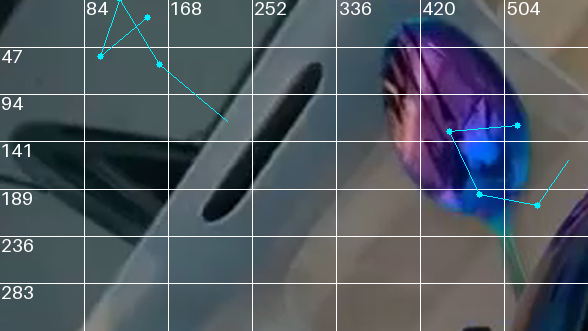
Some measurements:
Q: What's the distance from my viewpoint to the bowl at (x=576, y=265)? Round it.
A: 8 cm
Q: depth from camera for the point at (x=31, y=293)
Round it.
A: 139 cm
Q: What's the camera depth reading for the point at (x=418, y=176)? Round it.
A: 22 cm
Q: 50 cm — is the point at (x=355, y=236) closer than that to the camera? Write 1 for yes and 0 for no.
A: 1
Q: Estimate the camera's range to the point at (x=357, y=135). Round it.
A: 26 cm
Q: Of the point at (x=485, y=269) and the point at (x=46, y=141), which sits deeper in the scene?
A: the point at (x=46, y=141)
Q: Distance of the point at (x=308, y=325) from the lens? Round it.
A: 26 cm
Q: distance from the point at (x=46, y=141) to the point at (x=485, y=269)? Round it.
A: 16 cm
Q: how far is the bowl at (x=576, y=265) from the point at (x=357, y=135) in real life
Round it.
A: 17 cm
